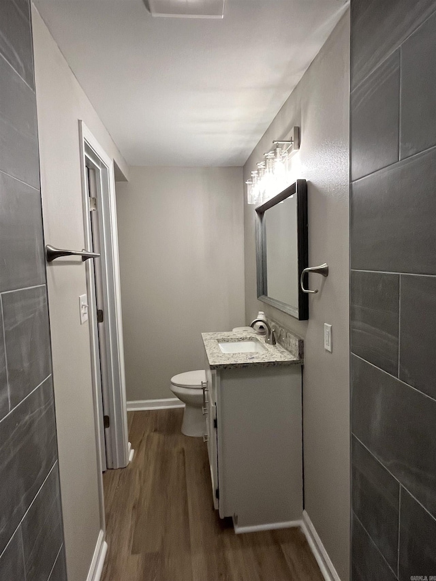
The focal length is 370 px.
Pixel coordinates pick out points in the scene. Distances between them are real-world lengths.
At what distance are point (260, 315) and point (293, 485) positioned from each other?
1.08m

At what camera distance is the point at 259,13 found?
126cm

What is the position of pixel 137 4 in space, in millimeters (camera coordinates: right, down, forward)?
(-264, -935, 1198)

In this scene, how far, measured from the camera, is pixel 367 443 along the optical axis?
4.00 feet

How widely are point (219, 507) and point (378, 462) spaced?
1.11 m

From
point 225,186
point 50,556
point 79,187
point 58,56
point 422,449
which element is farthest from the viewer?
point 225,186

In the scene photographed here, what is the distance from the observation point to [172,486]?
233 centimetres

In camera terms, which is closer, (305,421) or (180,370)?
(305,421)

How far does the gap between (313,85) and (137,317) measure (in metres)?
2.47

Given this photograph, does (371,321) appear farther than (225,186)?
No

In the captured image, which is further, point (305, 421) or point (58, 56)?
point (305, 421)

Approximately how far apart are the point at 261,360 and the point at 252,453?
1.64 feet

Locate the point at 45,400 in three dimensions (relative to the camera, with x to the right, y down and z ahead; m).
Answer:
(-0.55, 0.35, 1.17)

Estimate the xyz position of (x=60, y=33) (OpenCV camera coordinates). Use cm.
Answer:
(-58, -95, 136)

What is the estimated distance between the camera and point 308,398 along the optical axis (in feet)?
6.06

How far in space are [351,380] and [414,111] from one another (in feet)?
2.91

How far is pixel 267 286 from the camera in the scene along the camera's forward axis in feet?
8.54

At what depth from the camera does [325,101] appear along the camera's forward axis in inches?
59.1

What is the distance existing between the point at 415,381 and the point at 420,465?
0.21 m

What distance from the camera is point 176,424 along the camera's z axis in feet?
10.5

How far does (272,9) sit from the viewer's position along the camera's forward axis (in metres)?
1.25

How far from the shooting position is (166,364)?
351cm

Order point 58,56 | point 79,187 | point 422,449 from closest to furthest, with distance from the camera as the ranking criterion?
point 422,449 → point 58,56 → point 79,187
